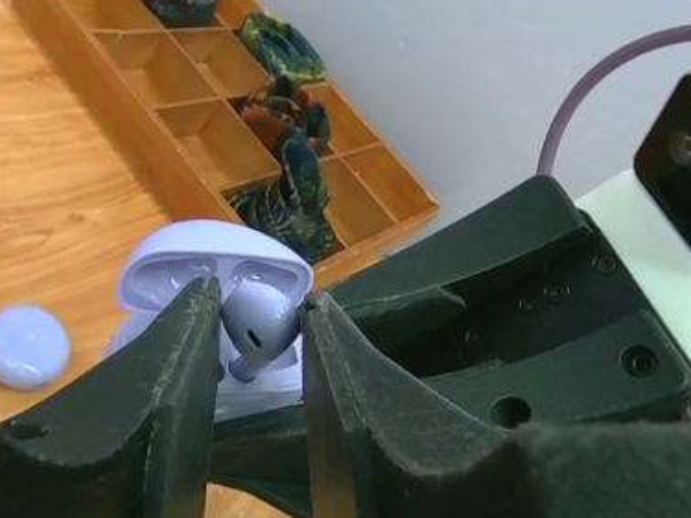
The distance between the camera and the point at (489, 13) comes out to 0.66 m.
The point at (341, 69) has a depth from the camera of 0.75 m.
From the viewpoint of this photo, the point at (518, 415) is 0.18 m away.
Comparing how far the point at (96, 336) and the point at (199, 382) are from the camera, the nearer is the point at (199, 382).
